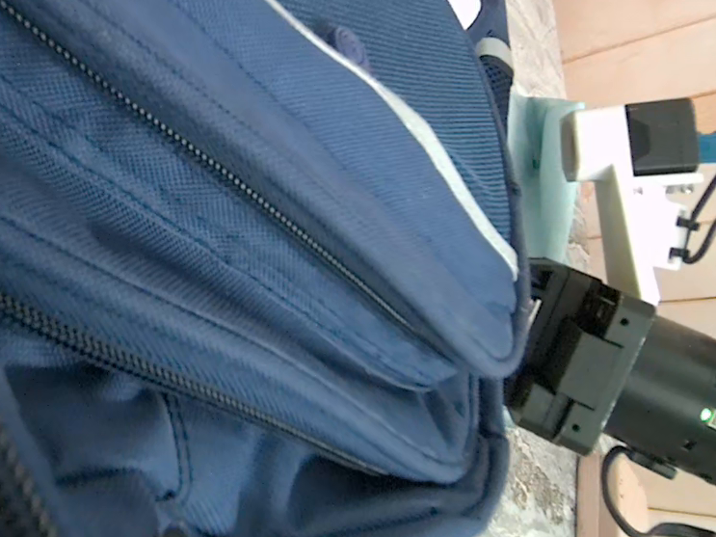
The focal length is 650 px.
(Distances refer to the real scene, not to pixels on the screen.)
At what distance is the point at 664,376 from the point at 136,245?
26.7 centimetres

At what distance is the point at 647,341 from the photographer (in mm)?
326

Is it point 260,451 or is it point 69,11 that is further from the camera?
point 260,451

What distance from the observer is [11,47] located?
0.09m

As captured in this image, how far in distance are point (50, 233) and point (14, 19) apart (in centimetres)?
3.3

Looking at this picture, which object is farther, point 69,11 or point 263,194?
point 263,194

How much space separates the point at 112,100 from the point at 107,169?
1.1 cm

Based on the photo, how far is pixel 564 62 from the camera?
853mm

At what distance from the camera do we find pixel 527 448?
1.773 ft

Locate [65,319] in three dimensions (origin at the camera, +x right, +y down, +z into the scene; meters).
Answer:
(-0.049, 0.009, 0.102)

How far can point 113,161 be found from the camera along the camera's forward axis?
0.344 feet

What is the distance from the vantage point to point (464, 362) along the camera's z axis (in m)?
0.18

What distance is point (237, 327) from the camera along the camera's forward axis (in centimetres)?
12.6

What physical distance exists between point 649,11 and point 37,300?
0.84 metres

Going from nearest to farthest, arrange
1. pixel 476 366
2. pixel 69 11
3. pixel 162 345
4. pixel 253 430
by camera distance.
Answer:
pixel 69 11, pixel 162 345, pixel 253 430, pixel 476 366

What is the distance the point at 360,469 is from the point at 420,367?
2.7 centimetres

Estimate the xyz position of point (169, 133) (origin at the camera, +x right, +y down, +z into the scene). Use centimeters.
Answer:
(-3.3, -2.2, 10.9)

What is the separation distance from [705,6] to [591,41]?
101mm

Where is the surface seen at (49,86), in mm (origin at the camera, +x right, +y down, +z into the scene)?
(-50, -28, 95)

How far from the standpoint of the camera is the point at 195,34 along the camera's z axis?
11.1 centimetres

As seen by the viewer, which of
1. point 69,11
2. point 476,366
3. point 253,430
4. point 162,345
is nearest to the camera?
point 69,11

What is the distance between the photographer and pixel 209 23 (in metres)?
0.11

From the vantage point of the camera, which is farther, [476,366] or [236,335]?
[476,366]
